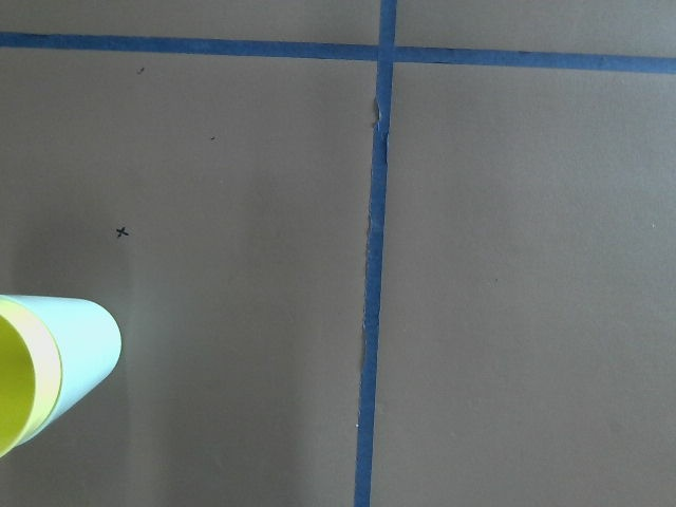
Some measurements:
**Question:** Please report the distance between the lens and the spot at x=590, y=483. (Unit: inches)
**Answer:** 12 inches

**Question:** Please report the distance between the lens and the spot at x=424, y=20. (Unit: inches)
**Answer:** 12 inches

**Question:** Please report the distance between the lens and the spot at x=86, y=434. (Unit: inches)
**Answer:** 12 inches

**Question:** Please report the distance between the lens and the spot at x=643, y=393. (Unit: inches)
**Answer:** 12 inches

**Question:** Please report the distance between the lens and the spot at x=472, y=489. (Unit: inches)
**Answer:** 12 inches

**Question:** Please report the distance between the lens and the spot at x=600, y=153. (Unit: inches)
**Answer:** 12 inches

